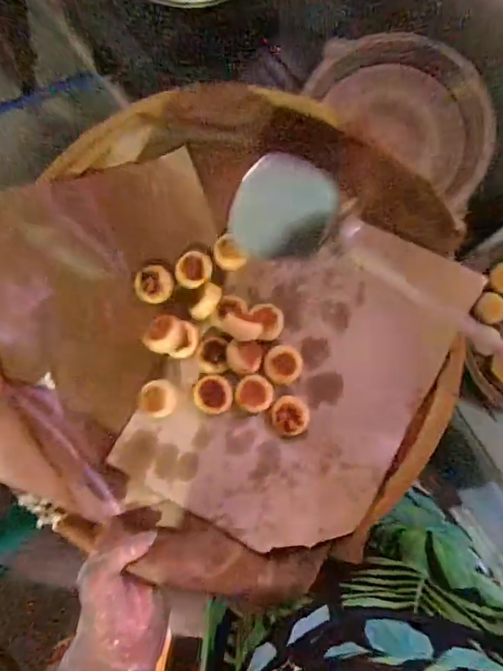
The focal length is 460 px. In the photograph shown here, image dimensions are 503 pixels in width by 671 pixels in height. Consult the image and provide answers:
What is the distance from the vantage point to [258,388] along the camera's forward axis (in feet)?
1.598

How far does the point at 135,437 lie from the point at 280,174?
30.1 cm

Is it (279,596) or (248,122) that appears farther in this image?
(248,122)

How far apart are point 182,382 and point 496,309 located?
42.4 cm

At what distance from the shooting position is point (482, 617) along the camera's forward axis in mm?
392

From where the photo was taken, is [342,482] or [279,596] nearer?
[279,596]

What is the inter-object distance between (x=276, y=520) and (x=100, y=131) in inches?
17.82

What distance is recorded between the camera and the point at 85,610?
1.434 ft

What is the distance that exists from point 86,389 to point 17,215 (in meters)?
0.195

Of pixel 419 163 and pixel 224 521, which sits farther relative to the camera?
pixel 419 163

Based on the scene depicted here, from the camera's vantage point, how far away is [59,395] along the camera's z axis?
0.504 m

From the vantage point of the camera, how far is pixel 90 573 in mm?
451

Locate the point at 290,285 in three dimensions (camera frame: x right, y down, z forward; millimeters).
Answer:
(43, -55, 512)

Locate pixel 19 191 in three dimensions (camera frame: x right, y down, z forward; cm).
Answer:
(-23.3, -14.4, 46.6)

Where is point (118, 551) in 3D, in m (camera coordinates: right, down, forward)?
(-0.132, 0.215, 0.463)

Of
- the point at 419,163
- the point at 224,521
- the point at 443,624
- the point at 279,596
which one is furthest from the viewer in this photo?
the point at 419,163

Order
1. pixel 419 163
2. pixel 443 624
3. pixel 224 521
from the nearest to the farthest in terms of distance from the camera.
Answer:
pixel 443 624
pixel 224 521
pixel 419 163

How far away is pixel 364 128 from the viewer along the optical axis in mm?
650

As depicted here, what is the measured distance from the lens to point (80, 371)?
51.9 centimetres

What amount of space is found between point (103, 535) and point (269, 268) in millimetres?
325

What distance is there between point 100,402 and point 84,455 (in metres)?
0.059

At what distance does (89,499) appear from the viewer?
0.483 m

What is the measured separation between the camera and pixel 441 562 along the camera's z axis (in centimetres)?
45.1
